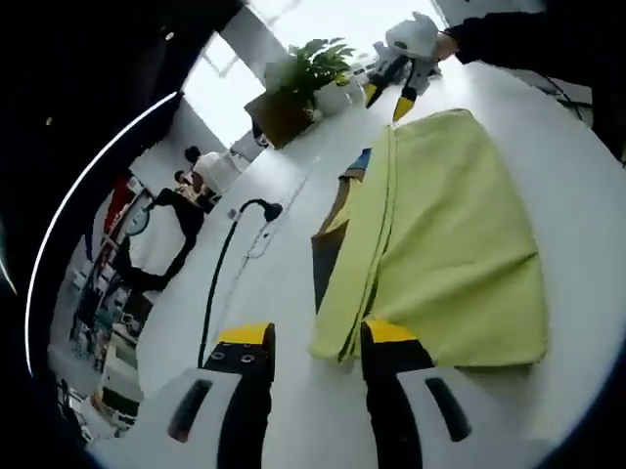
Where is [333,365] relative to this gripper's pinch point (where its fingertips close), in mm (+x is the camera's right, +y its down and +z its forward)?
(12, 53, 10)

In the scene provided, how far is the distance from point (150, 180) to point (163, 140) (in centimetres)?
116.1

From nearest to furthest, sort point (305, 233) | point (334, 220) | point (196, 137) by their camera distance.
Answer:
1. point (334, 220)
2. point (305, 233)
3. point (196, 137)

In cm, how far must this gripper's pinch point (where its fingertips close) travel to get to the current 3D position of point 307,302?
7.1

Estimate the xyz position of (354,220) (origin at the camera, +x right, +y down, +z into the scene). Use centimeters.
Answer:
(3.7, -1.3, 22.1)

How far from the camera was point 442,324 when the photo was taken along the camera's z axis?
0.104m

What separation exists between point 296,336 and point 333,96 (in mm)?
842

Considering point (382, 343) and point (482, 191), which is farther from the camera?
point (482, 191)

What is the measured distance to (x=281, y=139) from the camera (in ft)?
2.643

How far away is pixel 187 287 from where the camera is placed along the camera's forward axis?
16.54 inches

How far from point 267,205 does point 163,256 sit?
2.133 ft

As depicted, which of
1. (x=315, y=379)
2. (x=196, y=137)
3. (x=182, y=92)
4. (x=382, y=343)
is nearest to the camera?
(x=382, y=343)

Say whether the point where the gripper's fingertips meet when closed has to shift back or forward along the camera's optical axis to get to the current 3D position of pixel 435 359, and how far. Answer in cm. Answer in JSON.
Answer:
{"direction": "back", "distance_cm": 3.4}

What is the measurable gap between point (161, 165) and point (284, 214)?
202.05 inches

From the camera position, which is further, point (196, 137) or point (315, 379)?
point (196, 137)

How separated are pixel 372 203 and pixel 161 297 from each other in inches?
29.09

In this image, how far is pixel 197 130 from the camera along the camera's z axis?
3429 mm

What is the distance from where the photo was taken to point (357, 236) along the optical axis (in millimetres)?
201

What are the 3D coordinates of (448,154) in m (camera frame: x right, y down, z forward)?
(0.157, -0.095, 0.204)

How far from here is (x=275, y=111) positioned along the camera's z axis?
742mm

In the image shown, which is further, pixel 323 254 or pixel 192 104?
pixel 192 104

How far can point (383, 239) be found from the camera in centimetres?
18.0

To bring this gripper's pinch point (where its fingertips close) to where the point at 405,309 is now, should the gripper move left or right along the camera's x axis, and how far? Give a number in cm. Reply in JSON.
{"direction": "right", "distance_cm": 6.1}

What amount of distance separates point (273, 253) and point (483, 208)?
26.2cm

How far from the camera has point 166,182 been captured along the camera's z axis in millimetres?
3670

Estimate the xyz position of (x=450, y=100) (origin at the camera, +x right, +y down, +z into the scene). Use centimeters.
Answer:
(28.2, -28.6, 30.9)

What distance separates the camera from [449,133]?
22.8cm
